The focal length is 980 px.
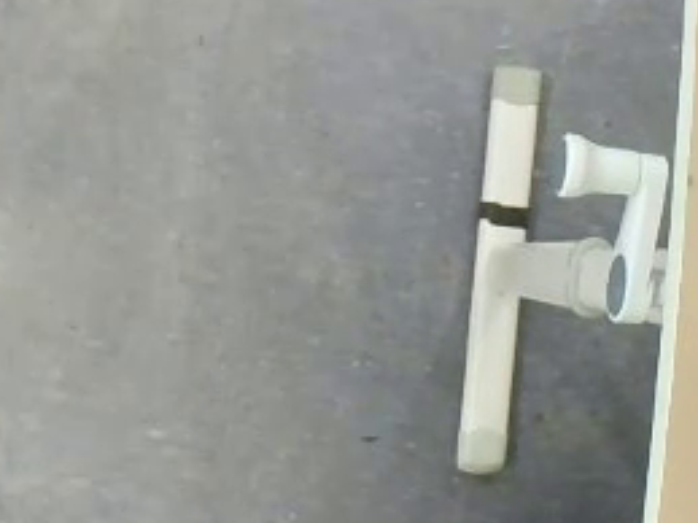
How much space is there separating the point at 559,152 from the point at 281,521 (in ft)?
1.965

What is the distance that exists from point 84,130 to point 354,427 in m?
0.510

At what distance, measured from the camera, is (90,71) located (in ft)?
3.987

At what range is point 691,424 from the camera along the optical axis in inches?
13.95

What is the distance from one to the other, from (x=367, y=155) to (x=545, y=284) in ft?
1.174

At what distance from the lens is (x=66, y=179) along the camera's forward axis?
1.217m

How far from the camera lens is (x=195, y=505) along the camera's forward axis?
4.048 ft

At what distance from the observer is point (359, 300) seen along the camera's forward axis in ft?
4.038

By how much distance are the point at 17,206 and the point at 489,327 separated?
62.3 centimetres

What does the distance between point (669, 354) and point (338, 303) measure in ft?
2.902

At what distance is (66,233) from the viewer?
1220mm

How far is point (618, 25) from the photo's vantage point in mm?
1230

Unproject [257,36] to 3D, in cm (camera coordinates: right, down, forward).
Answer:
(-12.1, -28.3, 121.9)

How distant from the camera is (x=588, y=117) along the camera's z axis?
4.043ft

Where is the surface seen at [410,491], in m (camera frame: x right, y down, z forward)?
(0.075, 0.298, 1.239)

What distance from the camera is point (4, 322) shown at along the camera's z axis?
1.221m

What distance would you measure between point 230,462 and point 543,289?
502mm

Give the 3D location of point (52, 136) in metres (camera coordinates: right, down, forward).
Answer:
(-0.385, -0.157, 1.216)
